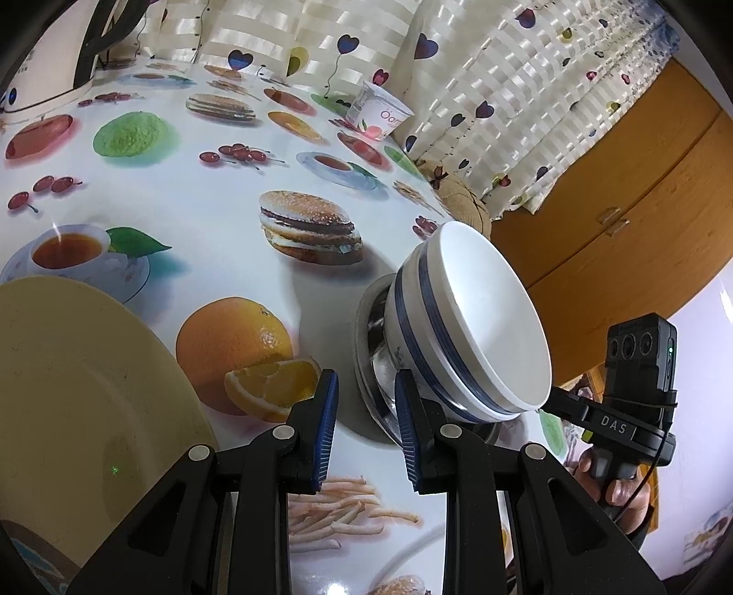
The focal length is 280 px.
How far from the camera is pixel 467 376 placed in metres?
0.102

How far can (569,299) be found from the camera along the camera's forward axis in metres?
0.824

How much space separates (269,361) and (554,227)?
107.6cm

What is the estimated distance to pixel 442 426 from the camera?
0.260 feet

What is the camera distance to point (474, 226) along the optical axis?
2.241ft

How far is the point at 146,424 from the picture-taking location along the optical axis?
0.070 meters

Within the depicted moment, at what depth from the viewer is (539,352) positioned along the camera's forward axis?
0.488 ft

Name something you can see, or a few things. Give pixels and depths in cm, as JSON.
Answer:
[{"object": "table", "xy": [193, 220], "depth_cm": 15.2}]

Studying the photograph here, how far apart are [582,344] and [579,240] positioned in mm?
378

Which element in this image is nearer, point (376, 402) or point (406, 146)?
point (376, 402)

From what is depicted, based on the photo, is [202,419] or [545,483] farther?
[202,419]

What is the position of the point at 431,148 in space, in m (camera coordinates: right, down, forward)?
(0.191, -0.454, 0.698)

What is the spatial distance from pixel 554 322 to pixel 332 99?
1.004 m

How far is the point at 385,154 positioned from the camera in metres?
0.436

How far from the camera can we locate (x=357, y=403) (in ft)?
0.522

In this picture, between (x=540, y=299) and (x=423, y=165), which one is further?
(x=540, y=299)

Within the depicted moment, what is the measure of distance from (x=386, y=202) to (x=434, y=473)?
12.16 inches

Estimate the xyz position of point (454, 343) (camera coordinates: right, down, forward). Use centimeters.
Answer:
(3.4, 1.4, 10.1)
